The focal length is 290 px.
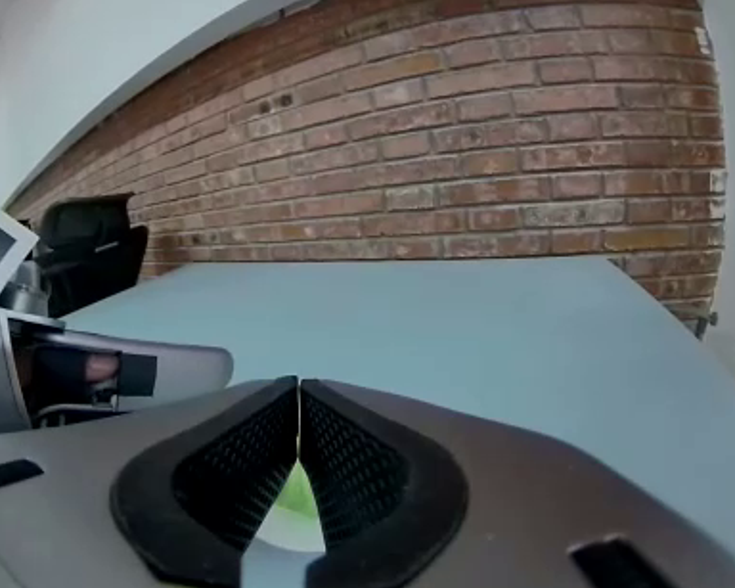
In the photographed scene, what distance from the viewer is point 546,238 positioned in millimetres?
586

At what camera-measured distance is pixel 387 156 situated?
60.3cm

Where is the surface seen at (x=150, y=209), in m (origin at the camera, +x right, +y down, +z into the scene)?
(-0.842, -0.305, 0.885)

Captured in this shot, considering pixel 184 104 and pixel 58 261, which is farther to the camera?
pixel 184 104

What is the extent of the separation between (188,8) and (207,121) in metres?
0.334

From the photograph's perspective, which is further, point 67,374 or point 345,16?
point 345,16

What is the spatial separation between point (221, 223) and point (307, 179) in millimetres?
345

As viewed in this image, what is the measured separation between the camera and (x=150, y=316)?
1.644 feet

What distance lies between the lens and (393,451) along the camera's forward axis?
7.4 centimetres

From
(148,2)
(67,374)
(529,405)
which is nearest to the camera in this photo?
(67,374)

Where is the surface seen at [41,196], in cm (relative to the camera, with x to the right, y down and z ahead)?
(-247.6, -63.5, 124.5)

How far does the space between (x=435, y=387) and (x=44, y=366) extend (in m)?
0.319

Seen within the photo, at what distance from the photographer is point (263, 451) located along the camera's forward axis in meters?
0.089

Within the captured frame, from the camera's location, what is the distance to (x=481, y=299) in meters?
0.477

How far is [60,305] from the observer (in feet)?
1.812

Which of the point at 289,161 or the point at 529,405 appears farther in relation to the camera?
the point at 289,161

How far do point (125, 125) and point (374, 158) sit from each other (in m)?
1.043

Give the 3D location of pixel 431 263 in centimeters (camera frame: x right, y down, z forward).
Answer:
(14.4, -6.6, 65.6)

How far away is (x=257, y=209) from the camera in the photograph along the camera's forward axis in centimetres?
74.8

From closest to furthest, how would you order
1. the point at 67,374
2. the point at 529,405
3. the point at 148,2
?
the point at 67,374 < the point at 529,405 < the point at 148,2

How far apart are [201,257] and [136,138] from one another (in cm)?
56.4

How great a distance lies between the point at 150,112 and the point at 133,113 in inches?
4.96

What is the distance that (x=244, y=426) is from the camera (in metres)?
0.078
